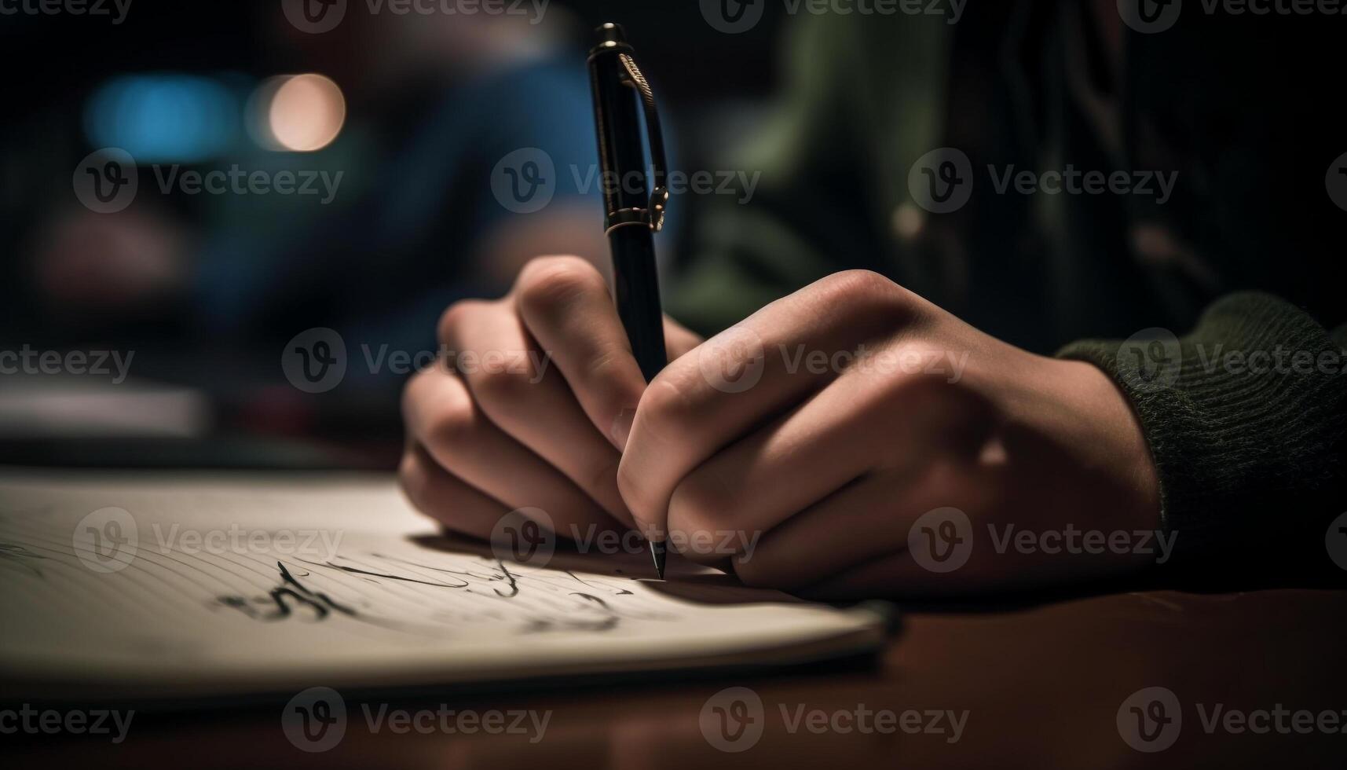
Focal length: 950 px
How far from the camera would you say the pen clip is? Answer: The pen clip sits about 9.2 in away.
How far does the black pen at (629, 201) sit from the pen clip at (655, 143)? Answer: Estimated: 0.9 in.
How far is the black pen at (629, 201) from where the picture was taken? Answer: Approximately 8.6 in.
